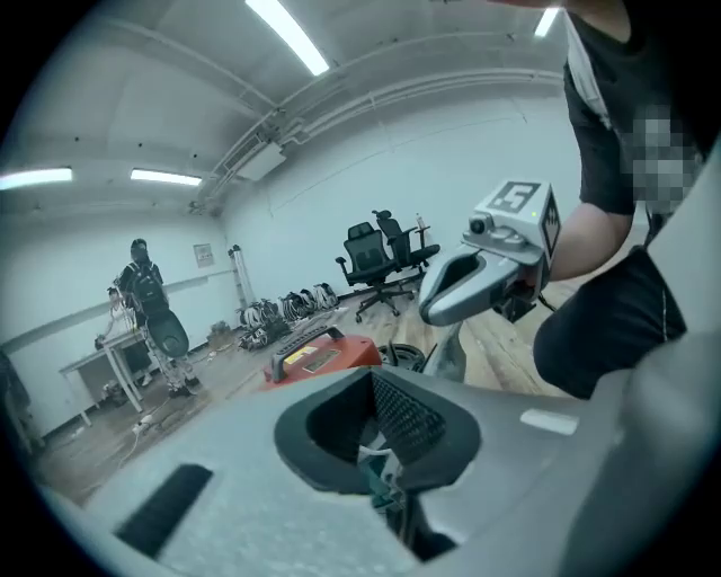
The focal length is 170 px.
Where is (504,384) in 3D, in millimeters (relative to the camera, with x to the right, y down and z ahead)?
(508, 371, 465)

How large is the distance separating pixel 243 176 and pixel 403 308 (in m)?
3.692

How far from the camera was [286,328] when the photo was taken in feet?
7.060

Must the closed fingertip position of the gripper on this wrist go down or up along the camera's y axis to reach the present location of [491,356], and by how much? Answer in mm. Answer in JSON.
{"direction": "down", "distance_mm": 276}

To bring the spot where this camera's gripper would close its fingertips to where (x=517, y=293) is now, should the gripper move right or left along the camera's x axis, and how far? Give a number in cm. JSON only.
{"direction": "right", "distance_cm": 16.5}

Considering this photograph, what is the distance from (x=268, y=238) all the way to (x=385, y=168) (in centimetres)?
272.4

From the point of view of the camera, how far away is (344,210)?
275.7 centimetres

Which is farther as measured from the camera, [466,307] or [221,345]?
[221,345]

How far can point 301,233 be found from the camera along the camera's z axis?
3070 millimetres

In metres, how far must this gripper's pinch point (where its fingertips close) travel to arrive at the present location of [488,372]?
0.733

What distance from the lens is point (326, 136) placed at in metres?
2.535

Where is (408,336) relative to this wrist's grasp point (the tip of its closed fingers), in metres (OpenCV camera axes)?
(0.287, 0.308, 1.014)

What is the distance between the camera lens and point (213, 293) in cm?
323.6

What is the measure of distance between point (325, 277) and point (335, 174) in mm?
1889

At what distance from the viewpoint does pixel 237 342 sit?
7.914 ft

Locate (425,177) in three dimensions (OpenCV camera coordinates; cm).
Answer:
(92.2, -165.2, 229.6)

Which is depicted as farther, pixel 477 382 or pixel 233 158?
pixel 233 158

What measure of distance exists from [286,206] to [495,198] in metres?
3.655

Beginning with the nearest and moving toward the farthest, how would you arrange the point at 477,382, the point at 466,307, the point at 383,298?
the point at 466,307, the point at 477,382, the point at 383,298

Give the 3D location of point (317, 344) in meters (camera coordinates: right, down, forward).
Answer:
(-0.098, 0.122, 0.326)

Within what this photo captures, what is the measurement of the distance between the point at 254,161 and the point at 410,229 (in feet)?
9.740

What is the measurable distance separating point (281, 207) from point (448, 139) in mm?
3303

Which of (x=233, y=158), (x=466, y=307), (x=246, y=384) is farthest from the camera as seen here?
(x=233, y=158)

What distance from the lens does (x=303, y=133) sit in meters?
2.122

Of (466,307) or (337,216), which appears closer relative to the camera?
(466,307)

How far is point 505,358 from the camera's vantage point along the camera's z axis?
22.60 inches

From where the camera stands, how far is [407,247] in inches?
80.46
